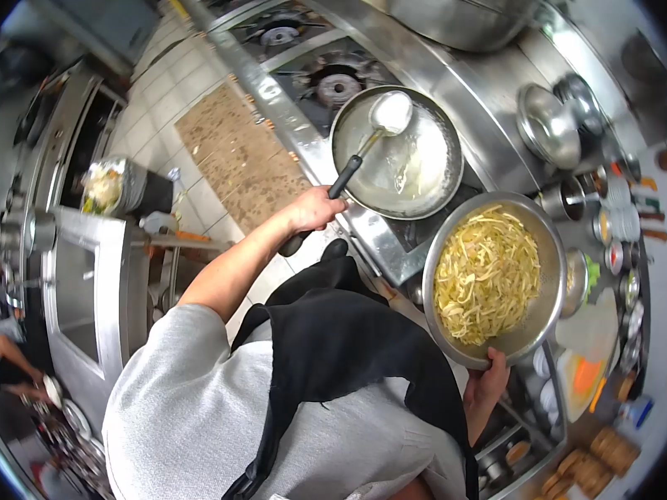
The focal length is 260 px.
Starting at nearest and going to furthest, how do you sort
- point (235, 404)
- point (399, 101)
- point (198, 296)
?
point (235, 404) → point (198, 296) → point (399, 101)

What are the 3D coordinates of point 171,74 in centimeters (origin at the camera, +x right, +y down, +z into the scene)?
(-123.4, -135.3, 133.2)

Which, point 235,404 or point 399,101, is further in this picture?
point 399,101

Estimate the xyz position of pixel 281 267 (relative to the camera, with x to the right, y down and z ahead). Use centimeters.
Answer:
(-28.3, 9.5, 138.8)

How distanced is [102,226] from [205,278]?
52.7cm

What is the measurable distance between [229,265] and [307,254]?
101.8 cm

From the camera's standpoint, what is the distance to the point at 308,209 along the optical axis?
410 mm

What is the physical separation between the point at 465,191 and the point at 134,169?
4.759 feet

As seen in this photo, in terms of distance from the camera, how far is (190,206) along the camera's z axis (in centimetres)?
140.7

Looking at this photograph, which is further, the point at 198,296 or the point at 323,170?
the point at 323,170

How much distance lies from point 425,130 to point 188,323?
1.900 feet

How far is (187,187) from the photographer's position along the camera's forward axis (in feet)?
4.537

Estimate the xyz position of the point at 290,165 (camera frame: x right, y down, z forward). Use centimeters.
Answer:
(-24.4, -48.1, 139.9)

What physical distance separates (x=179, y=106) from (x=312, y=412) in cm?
195.5

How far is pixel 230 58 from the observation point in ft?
2.216

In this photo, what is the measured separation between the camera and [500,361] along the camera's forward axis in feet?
1.064

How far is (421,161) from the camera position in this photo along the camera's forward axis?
1.777 ft

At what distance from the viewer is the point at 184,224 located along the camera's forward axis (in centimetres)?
138.5

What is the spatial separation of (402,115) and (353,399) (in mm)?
488

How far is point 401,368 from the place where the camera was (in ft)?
0.648

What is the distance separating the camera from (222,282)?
336 millimetres

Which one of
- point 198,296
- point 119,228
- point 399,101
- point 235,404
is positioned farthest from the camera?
point 119,228

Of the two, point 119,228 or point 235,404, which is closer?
point 235,404
